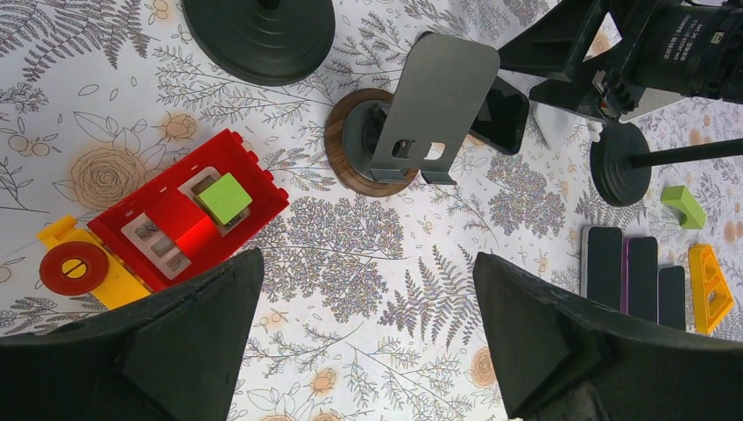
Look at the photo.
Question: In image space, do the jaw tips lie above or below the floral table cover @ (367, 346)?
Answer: In the picture, the jaw tips are above the floral table cover @ (367, 346).

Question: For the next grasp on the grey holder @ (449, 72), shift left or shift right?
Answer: Right, I think.

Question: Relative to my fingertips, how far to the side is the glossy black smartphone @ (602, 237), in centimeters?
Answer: Just about 28.3cm right.

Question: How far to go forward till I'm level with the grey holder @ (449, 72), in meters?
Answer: Close to 0.136m.

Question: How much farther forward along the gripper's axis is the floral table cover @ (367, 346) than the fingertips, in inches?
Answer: 1.5in ahead.

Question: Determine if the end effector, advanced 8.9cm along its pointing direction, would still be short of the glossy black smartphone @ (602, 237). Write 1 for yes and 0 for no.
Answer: 1

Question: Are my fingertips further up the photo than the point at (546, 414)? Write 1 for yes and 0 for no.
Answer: 1.

